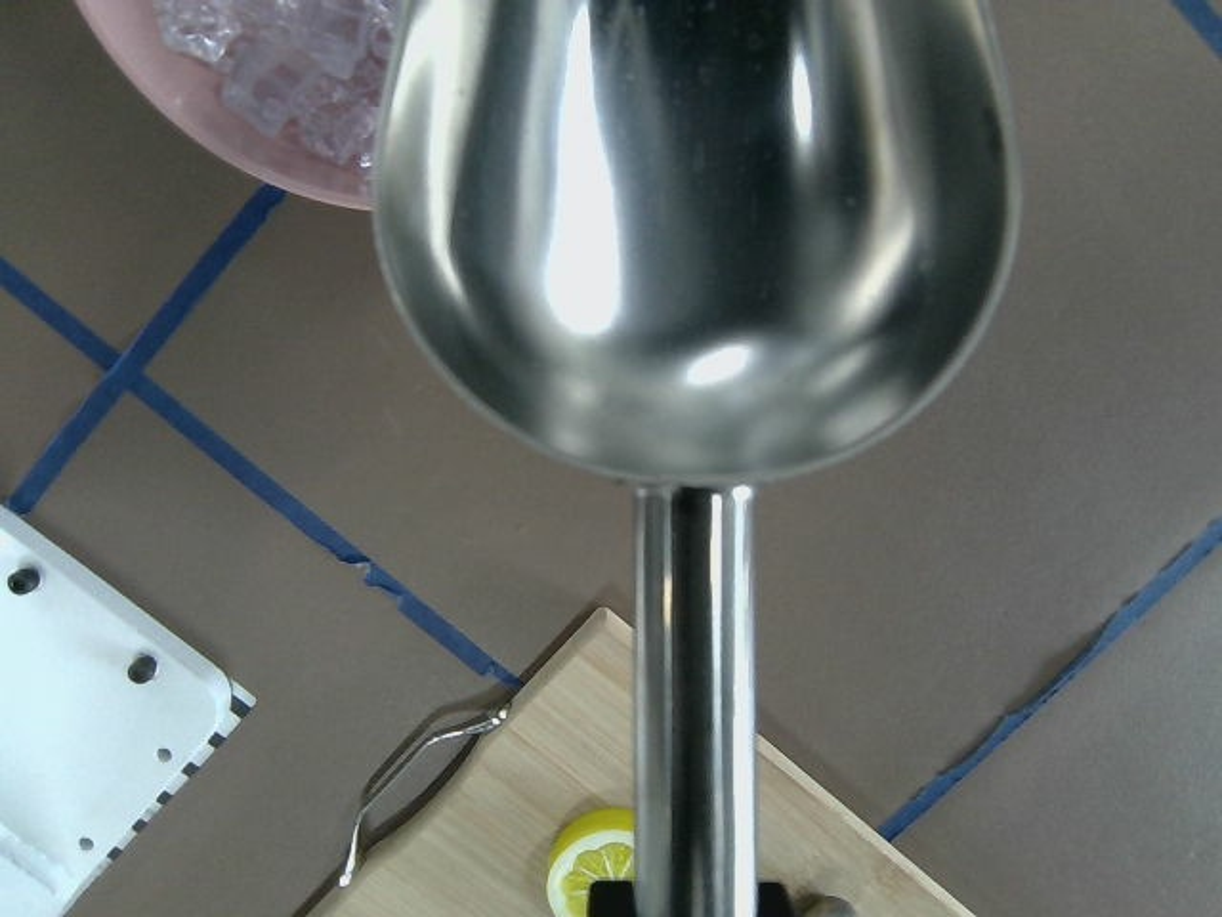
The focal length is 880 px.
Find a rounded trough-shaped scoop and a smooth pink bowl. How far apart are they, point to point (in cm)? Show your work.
Rounded trough-shaped scoop: at (694, 237), depth ≈ 12.4 cm
Smooth pink bowl: at (180, 85), depth ≈ 26.9 cm
Gap across the image ≈ 16.6 cm
Depth gap = 26.9 − 12.4 = 14.5 cm
Total distance = √(gap across the image² + depth gap²) = √(16.6² + 14.5²) = 22.0 cm
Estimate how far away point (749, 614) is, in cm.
10.8
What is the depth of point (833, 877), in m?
0.406
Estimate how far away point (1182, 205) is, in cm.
36.1
